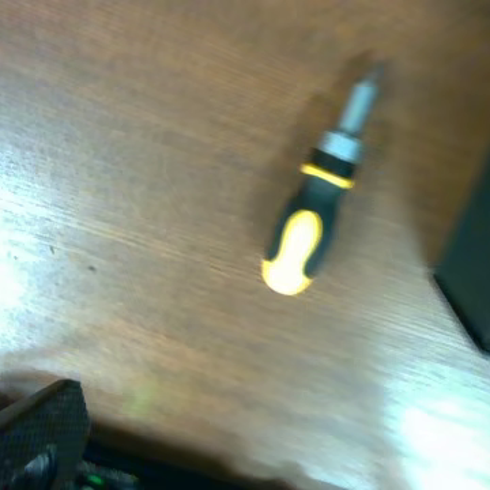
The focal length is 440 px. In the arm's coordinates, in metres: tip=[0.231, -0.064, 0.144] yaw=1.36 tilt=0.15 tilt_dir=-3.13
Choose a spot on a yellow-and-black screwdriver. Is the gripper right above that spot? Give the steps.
Yellow-and-black screwdriver: at (308, 227)
Where the gripper would land: (304, 236)
Offset right in the image ≈ 0.002 m
Offset up in the image ≈ 0.005 m
Image right, in the arm's axes = (cos(yaw), sin(yaw)) = (cos(1.36), sin(1.36)) = (0.209, 0.978)
Image up, in the arm's axes = (-sin(yaw), cos(yaw)) = (-0.978, 0.209)
Move = offset right × image right + offset up × image up = 0.002 × (0.209, 0.978) + 0.005 × (-0.978, 0.209) = (-0.004, 0.003) m
New position = tip + move = (0.231, -0.064) + (-0.004, 0.003) = (0.227, -0.061) m
Length of the move = √((-0.004)² + 0.003²) = 0.005 m
Lined up (within 0.02 m)? 0.005 < 0.02, so yes
